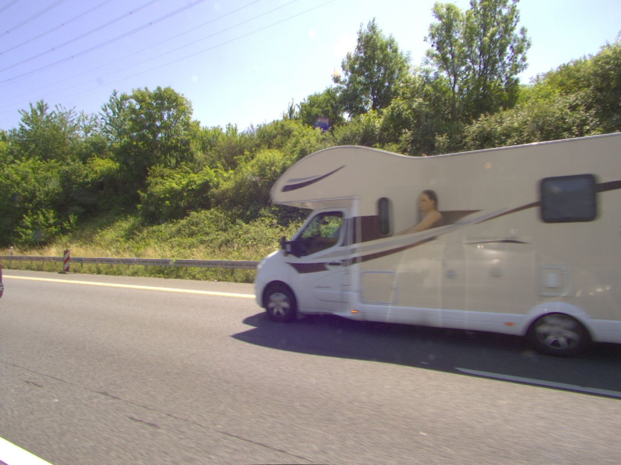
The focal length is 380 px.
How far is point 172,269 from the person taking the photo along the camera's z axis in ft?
55.8

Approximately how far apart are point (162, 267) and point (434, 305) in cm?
1427

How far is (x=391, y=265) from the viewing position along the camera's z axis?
6062 mm

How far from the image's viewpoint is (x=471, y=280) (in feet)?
18.1

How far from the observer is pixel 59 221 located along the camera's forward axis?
96.5ft

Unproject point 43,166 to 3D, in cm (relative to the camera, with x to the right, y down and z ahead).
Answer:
(-2229, -536, 3071)

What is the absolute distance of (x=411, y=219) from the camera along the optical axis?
6.00 metres

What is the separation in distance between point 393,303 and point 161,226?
65.9ft

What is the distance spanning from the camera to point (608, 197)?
16.1 feet

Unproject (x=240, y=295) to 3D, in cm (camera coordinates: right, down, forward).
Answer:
(-202, 173, 1077)

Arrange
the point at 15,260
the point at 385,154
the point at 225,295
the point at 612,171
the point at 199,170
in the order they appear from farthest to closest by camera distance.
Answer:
the point at 199,170 → the point at 15,260 → the point at 225,295 → the point at 385,154 → the point at 612,171

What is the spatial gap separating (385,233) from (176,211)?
20.9 meters

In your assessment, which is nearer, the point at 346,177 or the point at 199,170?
the point at 346,177

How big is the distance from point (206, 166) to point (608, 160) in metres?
24.0

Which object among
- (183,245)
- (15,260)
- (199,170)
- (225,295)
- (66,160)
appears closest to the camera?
(225,295)

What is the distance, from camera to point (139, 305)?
8.98 m

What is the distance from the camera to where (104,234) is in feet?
79.9

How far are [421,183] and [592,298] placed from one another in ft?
8.35

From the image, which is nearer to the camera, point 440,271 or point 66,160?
point 440,271

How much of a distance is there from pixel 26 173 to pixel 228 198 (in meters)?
19.5

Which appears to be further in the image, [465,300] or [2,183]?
[2,183]

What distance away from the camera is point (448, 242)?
566cm

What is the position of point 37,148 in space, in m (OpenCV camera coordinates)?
(-25.58, -7.58, 34.41)
